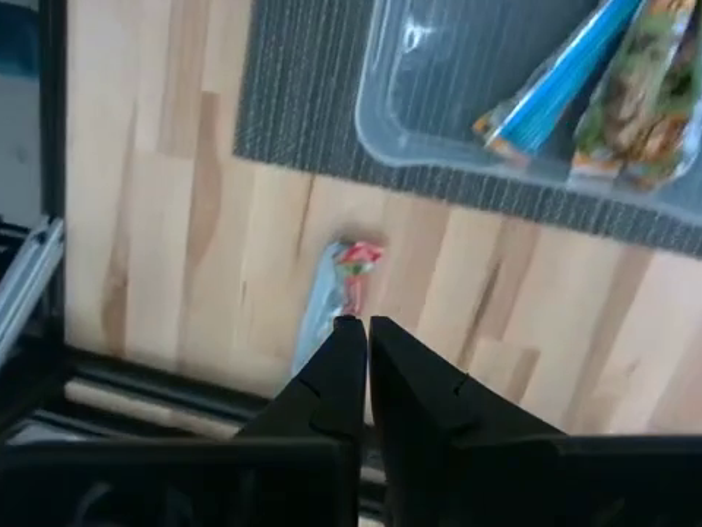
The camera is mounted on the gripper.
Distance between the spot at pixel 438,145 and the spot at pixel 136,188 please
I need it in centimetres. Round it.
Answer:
roughly 21 cm
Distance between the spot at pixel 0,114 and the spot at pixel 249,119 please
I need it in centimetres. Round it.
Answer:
roughly 42 cm
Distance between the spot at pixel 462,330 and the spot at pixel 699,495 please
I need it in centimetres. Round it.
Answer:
roughly 31 cm
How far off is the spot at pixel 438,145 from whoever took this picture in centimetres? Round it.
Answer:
roughly 30 cm
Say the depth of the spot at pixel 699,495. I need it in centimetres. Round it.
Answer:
roughly 4 cm
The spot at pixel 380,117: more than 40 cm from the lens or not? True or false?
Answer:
false
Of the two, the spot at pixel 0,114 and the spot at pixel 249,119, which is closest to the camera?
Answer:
the spot at pixel 249,119
